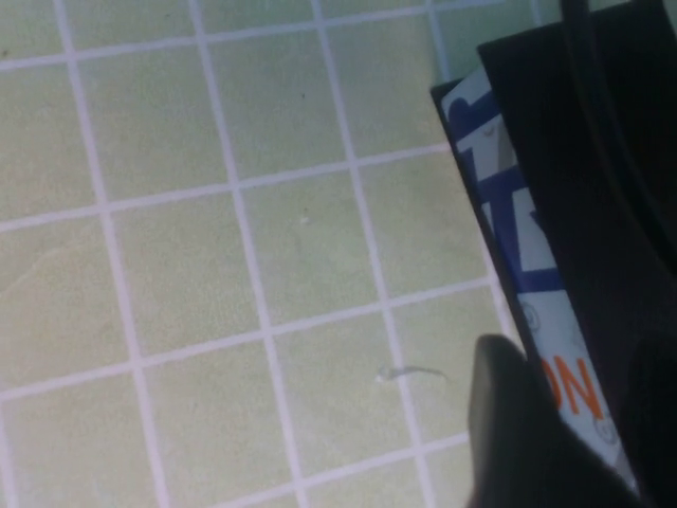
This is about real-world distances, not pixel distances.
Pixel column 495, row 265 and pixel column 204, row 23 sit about 12.5 cm from each other.
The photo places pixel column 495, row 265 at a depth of 21.9 cm.
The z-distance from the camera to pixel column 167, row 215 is 20.1 cm.
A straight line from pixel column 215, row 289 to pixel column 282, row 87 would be 7.0 cm long.
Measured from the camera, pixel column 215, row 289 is 20.2 cm away.
